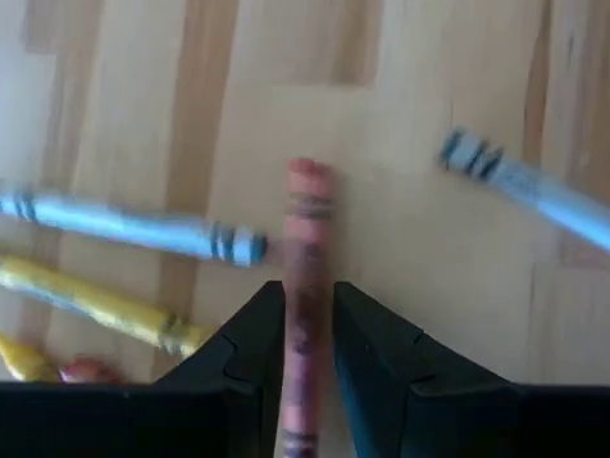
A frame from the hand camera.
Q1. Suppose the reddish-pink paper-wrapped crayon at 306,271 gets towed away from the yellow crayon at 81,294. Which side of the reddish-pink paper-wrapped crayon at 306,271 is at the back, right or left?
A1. left

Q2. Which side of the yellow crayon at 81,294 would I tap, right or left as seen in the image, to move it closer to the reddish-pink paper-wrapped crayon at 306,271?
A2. left

